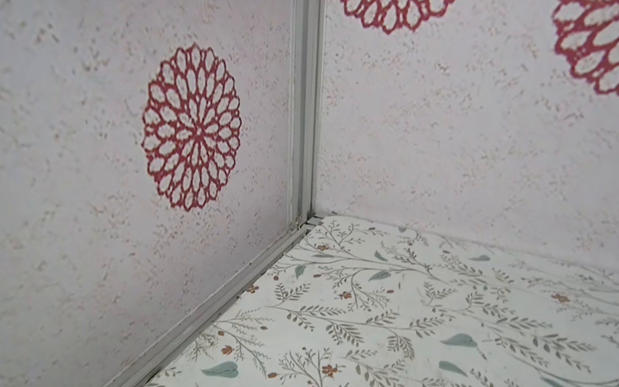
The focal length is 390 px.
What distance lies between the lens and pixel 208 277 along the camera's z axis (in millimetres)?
499

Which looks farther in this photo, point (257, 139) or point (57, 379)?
point (257, 139)

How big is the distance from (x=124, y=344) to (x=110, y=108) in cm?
22.9

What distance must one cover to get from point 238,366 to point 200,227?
0.188m

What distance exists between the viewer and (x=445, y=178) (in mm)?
604

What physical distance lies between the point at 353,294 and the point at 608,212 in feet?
1.070

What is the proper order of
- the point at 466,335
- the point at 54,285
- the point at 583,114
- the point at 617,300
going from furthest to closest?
1. the point at 583,114
2. the point at 617,300
3. the point at 466,335
4. the point at 54,285

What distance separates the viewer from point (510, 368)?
35.9 cm

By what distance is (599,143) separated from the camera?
52.8cm

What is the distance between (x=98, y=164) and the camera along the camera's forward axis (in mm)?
326

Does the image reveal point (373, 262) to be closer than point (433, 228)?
Yes

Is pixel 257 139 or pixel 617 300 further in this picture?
pixel 257 139

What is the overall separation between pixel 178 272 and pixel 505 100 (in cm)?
45.0

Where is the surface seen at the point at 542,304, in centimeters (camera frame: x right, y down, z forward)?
(23.7, 11.2, 44.8)

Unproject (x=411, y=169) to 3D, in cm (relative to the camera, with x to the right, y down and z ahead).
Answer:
(14.2, -2.9, 62.2)

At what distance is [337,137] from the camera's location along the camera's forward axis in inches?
25.80

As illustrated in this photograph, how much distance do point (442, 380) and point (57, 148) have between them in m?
0.367

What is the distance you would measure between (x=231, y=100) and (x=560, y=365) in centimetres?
41.8

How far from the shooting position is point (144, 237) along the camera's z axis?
386mm

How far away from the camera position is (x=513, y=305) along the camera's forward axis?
44.5 cm

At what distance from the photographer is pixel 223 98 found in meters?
0.476

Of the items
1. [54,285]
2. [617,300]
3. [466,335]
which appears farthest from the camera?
[617,300]

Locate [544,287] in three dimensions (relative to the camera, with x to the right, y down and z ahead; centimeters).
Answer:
(25.3, 10.1, 47.8)
